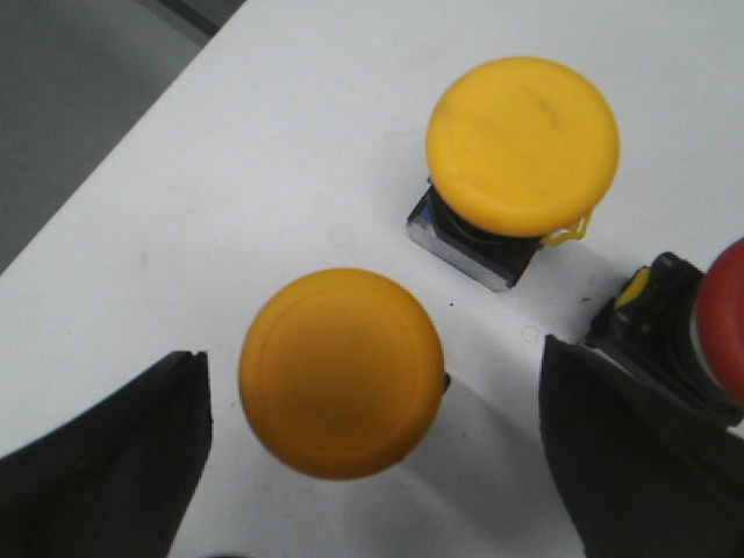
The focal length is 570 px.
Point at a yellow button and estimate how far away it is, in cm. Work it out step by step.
Pixel: (342, 360)
Opposite edges: (342, 269), (342, 478)
Apparent span = 478 - 269 = 209 px
Physical span: about 3.8 cm
Depth = focal length * physical span / apparent span = 570 * 3.8 / 209 = 10.4 cm
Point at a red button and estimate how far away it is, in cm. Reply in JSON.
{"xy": [719, 310], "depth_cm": 10.3}
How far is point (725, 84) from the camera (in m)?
0.195
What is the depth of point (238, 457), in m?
0.174
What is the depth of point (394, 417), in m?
0.102
